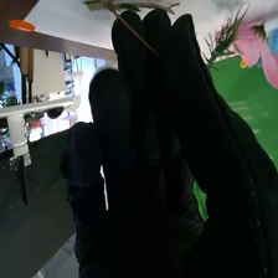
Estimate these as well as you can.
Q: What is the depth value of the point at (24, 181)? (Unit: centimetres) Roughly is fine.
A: 57 cm
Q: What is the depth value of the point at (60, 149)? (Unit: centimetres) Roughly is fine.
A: 71 cm
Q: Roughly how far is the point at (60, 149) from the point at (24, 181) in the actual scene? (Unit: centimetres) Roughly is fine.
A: 17 cm
